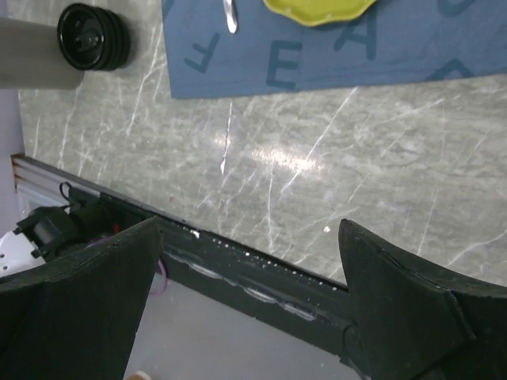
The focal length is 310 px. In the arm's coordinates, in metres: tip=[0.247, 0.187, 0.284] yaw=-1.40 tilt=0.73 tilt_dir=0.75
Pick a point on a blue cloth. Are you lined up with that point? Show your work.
Blue cloth: pixel (404, 39)
Going straight down, the gripper lands at: (354, 147)
Gap right in the image: about 0.044 m
Gap up in the image: about 0.118 m
Image right, in the arm's axes = (cos(yaw), sin(yaw)) = (cos(-1.40), sin(-1.40)) = (0.170, -0.985)
Image up, in the arm's axes = (-sin(yaw), cos(yaw)) = (0.985, 0.170)
Move = gap right * image right + gap up * image up = 0.044 * (0.170, -0.985) + 0.118 * (0.985, 0.170) = (0.124, -0.023) m
New position = tip + move = (0.247, 0.187) + (0.124, -0.023) = (0.371, 0.164) m
Length of the move = sqrt(0.124^2 + (-0.023)^2) = 0.126 m
Lined up (within 0.02 m)? 0.126 >= 0.02, so no
